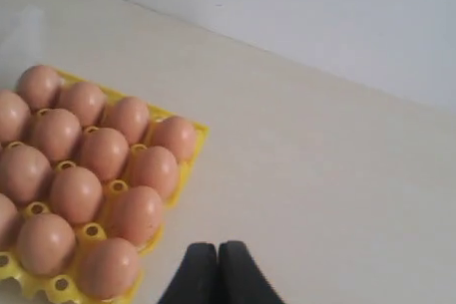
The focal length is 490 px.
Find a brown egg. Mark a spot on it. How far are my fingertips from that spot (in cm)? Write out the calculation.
Where the fingertips would meet: pixel (216, 280), depth ≈ 12.0 cm
Brown egg: pixel (110, 268), depth ≈ 35.6 cm
Forward = object depth − fingertip depth = 35.6 − 12.0 = 23.6 cm
Right of the fingertips ≈ -7.3 cm
Down from the fingertips ≈ 5.8 cm
Straight-line distance = √(forward² + right² + down²) = √(23.6² + (-7.3)² + 5.8²) = 25.4 cm
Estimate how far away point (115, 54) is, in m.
0.61
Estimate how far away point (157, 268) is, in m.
0.43
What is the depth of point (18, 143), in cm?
43.4
